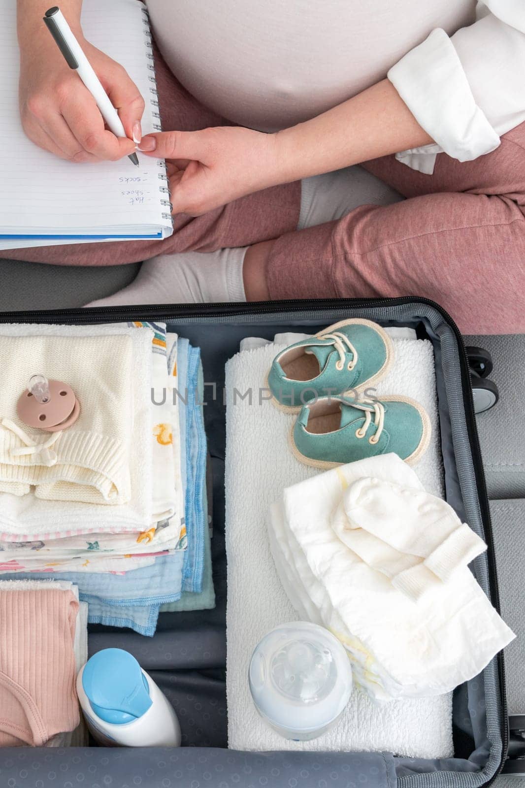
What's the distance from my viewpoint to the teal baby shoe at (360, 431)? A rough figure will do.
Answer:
The camera is 73 centimetres from the teal baby shoe at (360, 431).
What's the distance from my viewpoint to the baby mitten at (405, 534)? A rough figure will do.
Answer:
The camera is 68 centimetres from the baby mitten at (405, 534).
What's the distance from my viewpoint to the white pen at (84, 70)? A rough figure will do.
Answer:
The camera is 61 centimetres from the white pen at (84, 70).
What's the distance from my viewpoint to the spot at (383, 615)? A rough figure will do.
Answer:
The camera is 66 centimetres from the spot at (383, 615).
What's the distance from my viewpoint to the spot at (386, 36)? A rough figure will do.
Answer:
The camera is 73 centimetres from the spot at (386, 36).
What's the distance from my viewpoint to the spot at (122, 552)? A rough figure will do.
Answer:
The camera is 71 centimetres from the spot at (122, 552).
